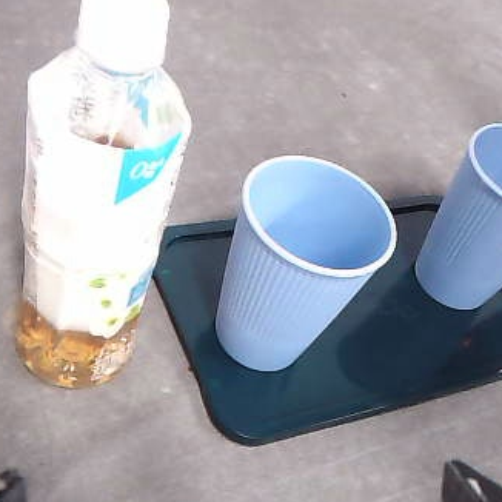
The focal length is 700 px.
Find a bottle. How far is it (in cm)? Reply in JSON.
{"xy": [107, 113], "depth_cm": 25.2}
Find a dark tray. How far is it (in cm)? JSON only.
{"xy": [398, 348], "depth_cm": 45.5}
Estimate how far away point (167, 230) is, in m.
0.460
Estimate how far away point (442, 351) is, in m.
0.463
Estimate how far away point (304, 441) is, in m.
0.401
